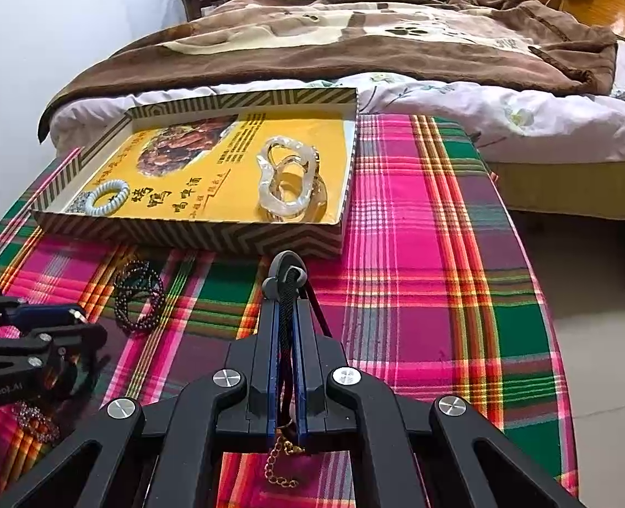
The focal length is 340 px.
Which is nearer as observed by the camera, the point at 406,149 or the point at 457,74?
the point at 406,149

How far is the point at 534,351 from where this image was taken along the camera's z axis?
0.171 m

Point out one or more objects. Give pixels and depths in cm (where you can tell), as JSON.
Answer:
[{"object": "gold chain", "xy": [270, 469]}, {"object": "black cord pendant", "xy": [286, 330]}, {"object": "plaid tabletop", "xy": [421, 297], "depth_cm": 21.0}]

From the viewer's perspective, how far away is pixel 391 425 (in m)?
0.066

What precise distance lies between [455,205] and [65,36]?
6.146 feet

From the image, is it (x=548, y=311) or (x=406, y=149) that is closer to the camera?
(x=548, y=311)

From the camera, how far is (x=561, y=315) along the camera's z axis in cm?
70.5

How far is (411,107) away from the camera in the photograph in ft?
1.760

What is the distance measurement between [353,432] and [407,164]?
27.8 cm

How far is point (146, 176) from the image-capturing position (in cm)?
33.0

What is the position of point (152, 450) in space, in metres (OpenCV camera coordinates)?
(-0.036, 0.048, 0.064)

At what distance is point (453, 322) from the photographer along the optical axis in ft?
0.637

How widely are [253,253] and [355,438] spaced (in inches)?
7.33

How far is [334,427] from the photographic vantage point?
2.80 inches

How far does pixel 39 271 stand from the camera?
0.251 metres

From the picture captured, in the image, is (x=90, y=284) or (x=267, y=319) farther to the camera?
(x=90, y=284)

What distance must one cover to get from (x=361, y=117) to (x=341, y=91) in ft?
0.129

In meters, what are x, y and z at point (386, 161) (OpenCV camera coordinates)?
(0.071, -0.086, 0.311)
